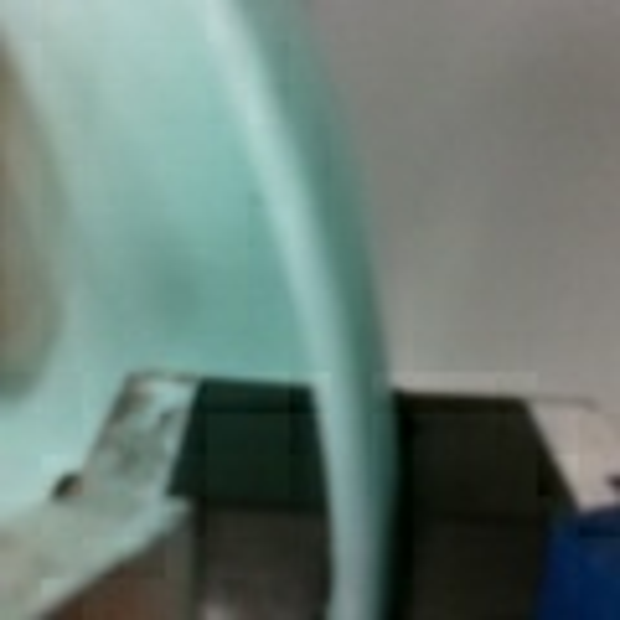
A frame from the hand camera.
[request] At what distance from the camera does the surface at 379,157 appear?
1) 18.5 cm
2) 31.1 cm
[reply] 1
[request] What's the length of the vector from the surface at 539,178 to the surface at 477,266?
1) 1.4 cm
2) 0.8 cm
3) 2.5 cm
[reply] 3
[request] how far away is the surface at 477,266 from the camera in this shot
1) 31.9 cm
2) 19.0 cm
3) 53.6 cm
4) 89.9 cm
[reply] 2
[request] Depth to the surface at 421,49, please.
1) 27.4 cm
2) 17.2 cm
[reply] 2
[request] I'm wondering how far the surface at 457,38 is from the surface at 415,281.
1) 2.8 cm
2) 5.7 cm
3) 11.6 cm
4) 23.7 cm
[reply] 2
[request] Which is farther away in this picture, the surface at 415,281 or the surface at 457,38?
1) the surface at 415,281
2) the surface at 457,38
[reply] 1
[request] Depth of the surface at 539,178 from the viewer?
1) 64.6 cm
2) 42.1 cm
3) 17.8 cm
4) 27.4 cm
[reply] 3
